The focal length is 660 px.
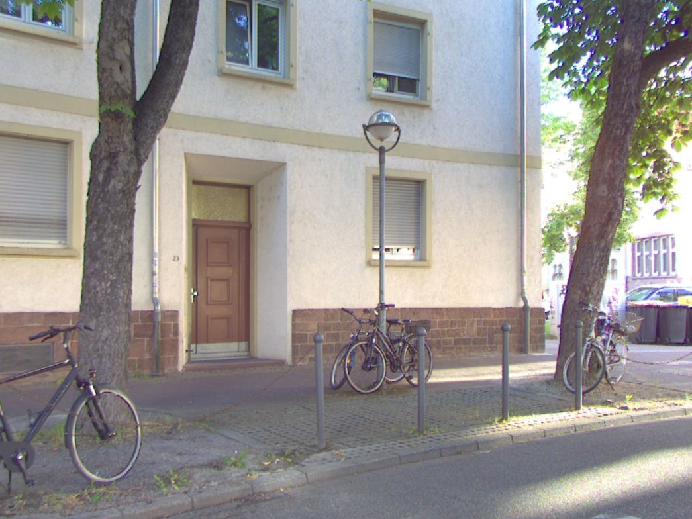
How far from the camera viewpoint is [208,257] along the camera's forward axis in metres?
11.3

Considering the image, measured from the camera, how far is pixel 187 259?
10642 mm

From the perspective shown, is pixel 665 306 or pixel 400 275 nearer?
pixel 400 275

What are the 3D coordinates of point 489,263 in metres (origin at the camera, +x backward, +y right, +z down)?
(-13.65, 2.85, 0.07)

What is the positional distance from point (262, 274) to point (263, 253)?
1.15ft

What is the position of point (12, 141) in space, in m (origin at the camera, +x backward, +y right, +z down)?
(-8.87, -4.70, -1.61)

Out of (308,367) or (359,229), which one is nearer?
(308,367)

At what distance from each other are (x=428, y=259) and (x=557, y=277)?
5037 centimetres

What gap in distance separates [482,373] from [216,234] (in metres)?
5.03

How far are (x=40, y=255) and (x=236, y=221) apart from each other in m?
3.61

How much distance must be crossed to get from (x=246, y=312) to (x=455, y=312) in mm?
4192

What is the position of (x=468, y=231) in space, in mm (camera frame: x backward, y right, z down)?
(-13483, 2417, -537)

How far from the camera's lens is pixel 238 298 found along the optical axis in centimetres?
1166

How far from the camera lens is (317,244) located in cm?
1175

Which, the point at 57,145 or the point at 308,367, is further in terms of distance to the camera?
the point at 308,367

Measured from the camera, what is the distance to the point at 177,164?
1030 cm

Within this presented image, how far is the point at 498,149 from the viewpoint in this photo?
13814 mm

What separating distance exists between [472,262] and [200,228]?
18.1 feet

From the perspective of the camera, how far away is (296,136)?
1157 centimetres

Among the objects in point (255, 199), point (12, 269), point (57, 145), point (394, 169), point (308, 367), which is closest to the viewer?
point (12, 269)

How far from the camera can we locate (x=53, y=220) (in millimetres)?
9149

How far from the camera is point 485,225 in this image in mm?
13616

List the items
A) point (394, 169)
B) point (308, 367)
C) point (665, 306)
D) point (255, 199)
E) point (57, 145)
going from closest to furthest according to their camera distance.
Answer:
point (57, 145)
point (308, 367)
point (255, 199)
point (394, 169)
point (665, 306)
